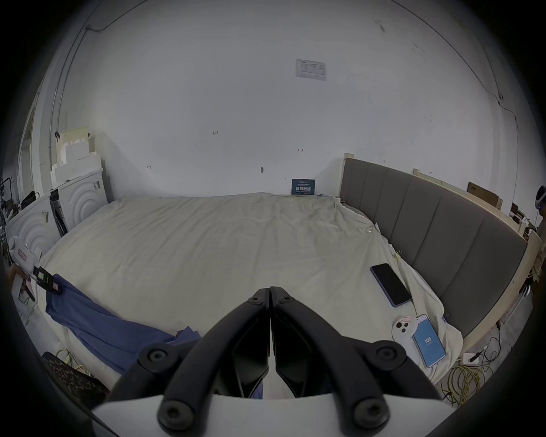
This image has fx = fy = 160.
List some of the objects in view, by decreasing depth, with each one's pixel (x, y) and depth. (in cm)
1. dark blue card: [299, 186], 119.3 cm
2. black smartphone: [395, 291], 35.3 cm

